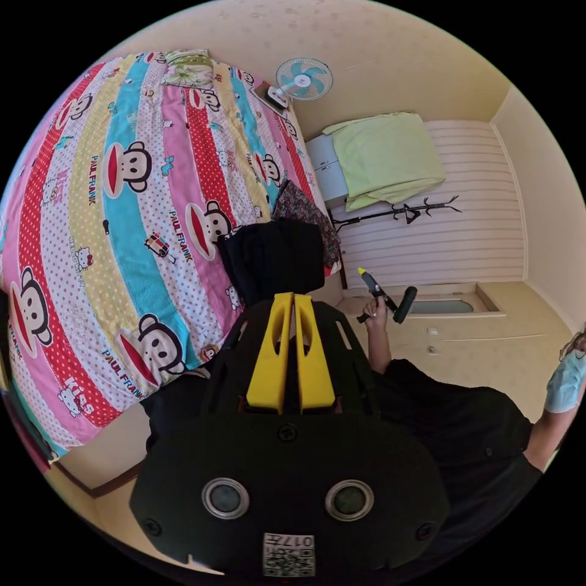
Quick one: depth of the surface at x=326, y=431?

Looks like 4.6 centimeters.

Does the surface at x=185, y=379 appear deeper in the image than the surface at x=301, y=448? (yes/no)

yes

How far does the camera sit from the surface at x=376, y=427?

It's 4.6 centimeters away.

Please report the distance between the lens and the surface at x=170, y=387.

28.1 centimeters, roughly.

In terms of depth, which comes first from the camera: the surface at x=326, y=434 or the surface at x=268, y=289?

The surface at x=326, y=434, I think.

